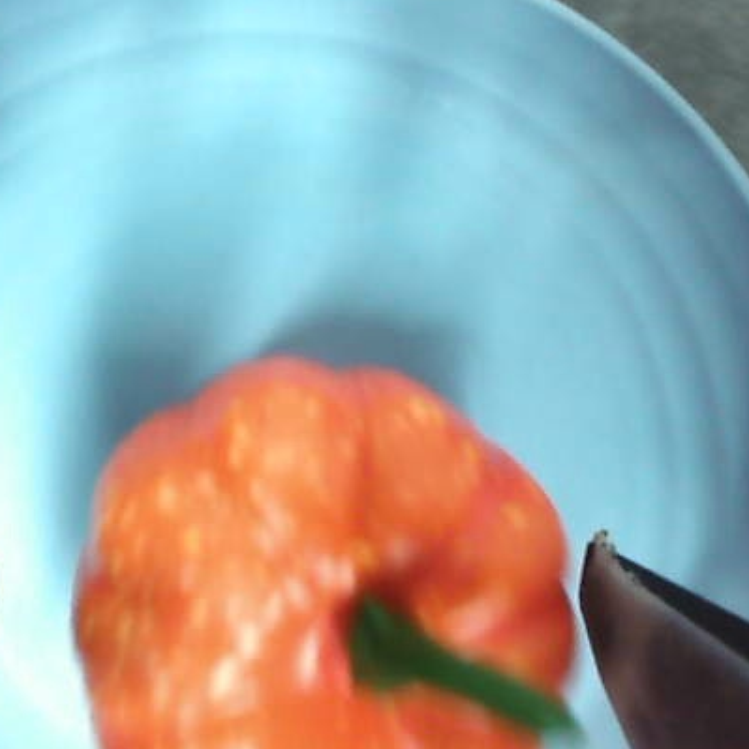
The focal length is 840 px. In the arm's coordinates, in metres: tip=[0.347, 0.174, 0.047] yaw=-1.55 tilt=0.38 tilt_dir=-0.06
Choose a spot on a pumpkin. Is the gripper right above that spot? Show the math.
Pumpkin: at (320, 592)
Spot straight below the gripper: (288, 564)
Error right in the image ≈ 0.003 m
Error up in the image ≈ 0.000 m
Image right, in the arm's axes = (cos(yaw), sin(yaw)) = (cos(-1.55), sin(-1.55)) = (0.021, -1.000)
Image up, in the arm's axes = (-sin(yaw), cos(yaw)) = (1.000, 0.021)
Move = error right * image right + error up * image up = 0.003 * (0.021, -1.000) + 0.000 * (1.000, 0.021) = (0.000, -0.003) m
Target = tip + move = (0.347, 0.174) + (0.000, -0.003) = (0.347, 0.171) m
Length of the move = sqrt(0.000^2 + (-0.003)^2) = 0.003 m
Lined up (within 0.02 m)? 0.003 < 0.02, so yes
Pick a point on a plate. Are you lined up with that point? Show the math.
Plate: at (235, 179)
Spot straight below the gripper: (288, 564)
Error right in the image ≈ -0.011 m
Error up in the image ≈ 0.069 m
Image right, in the arm's axes = (cos(yaw), sin(yaw)) = (cos(-1.55), sin(-1.55)) = (0.021, -1.000)
Image up, in the arm's axes = (-sin(yaw), cos(yaw)) = (1.000, 0.021)
Move = error right * image right + error up * image up = -0.011 * (0.021, -1.000) + 0.069 * (1.000, 0.021) = (0.069, 0.012) m
Target = tip + move = (0.347, 0.174) + (0.069, 0.012) = (0.416, 0.186) m
Length of the move = sqrt(0.069^2 + 0.012^2) = 0.070 m
Lined up (within 0.02 m)? 0.070 >= 0.02, so no
